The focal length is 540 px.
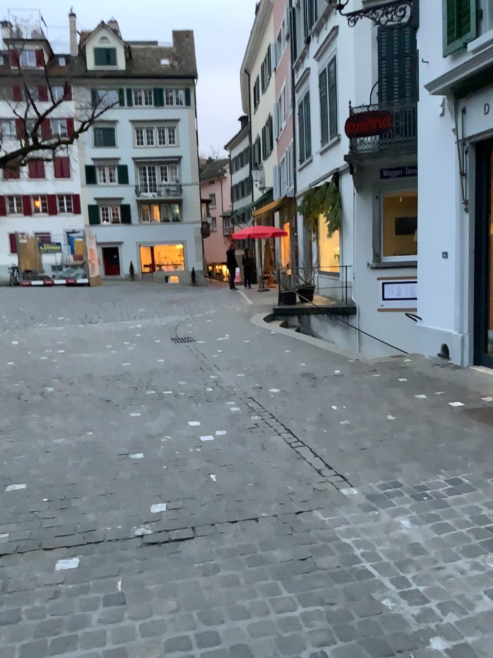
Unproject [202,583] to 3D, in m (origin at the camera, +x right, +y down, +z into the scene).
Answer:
(-0.17, 1.07, 2.22)

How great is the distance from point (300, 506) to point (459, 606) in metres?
1.01

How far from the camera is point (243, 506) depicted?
2930 mm

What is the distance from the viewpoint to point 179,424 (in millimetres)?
4391

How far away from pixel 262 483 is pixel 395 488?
0.77m

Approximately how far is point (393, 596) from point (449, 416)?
2.40m

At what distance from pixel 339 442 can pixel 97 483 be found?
1687 mm

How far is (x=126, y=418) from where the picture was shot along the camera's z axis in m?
4.53

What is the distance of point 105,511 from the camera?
9.45 feet

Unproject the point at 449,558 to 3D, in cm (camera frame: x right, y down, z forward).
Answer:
(89, 102, 237)

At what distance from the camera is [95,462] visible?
11.8 feet

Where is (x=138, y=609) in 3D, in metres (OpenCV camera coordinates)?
(-0.40, 1.09, 2.06)

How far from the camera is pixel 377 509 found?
2861 millimetres

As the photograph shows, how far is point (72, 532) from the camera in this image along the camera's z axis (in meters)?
2.66

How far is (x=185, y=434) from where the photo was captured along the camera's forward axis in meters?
4.15

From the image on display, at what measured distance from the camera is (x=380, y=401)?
482 cm

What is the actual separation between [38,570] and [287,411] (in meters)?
2.68
